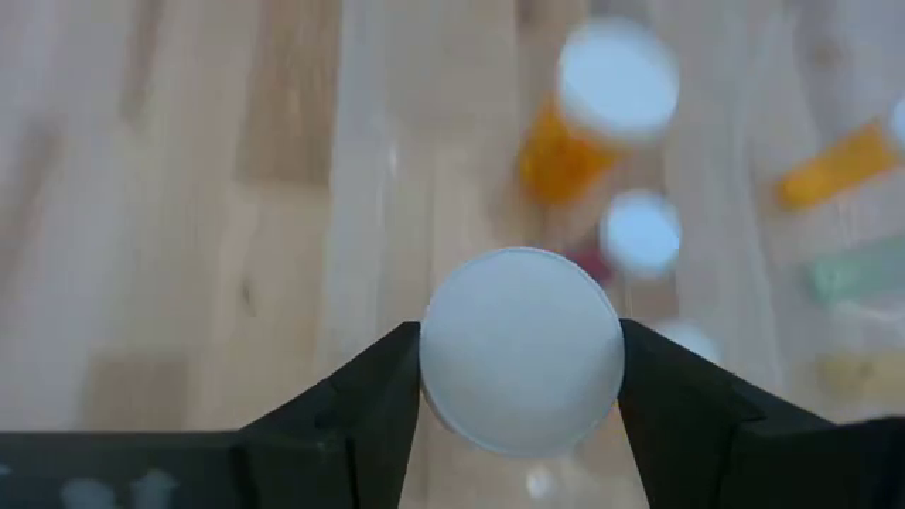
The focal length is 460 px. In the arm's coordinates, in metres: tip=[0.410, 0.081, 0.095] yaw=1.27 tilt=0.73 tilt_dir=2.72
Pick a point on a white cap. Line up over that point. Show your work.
White cap: at (523, 348)
Spot straight below the gripper: (499, 334)
Gap right in the picture: about 0.002 m
Gap up in the picture: about -0.004 m
Picture right, in the arm's axes = (cos(yaw), sin(yaw)) = (cos(1.27), sin(1.27)) = (0.296, 0.955)
Picture up, in the arm's axes = (-sin(yaw), cos(yaw)) = (-0.955, 0.296)
Move = gap right * picture right + gap up * picture up = 0.002 * (0.296, 0.955) + (-0.004) * (-0.955, 0.296) = (0.004, 0.001) m
Goal = tip + move = (0.410, 0.081) + (0.004, 0.001) = (0.414, 0.082) m
Length of the move = sqrt(0.004^2 + 0.001^2) = 0.004 m
Lined up before the move (within 0.02 m)? 0.004 < 0.02, so yes
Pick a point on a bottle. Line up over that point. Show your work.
Bottle: at (604, 118)
Spot straight below the gripper: (499, 334)
Gap right in the picture: about 0.045 m
Gap up in the picture: about 0.082 m
Picture right, in the arm's axes = (cos(yaw), sin(yaw)) = (cos(1.27), sin(1.27)) = (0.296, 0.955)
Picture up, in the arm's axes = (-sin(yaw), cos(yaw)) = (-0.955, 0.296)
Move = gap right * picture right + gap up * picture up = 0.045 * (0.296, 0.955) + 0.082 * (-0.955, 0.296) = (-0.065, 0.067) m
Goal = tip + move = (0.410, 0.081) + (-0.065, 0.067) = (0.345, 0.148) m
Length of the move = sqrt((-0.065)^2 + 0.067^2) = 0.093 m
Lined up before the move (within 0.02 m)? 0.093 >= 0.02, so no
